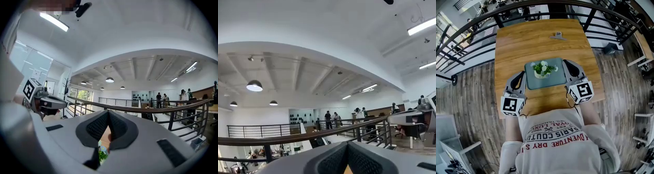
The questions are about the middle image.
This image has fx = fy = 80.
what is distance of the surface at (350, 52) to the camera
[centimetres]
166.4

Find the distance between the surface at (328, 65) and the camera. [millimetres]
3981

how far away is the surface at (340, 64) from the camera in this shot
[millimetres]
1535

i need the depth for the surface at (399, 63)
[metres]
3.039

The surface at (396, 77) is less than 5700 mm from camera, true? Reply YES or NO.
YES.

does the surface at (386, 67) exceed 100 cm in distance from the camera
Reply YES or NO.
YES.

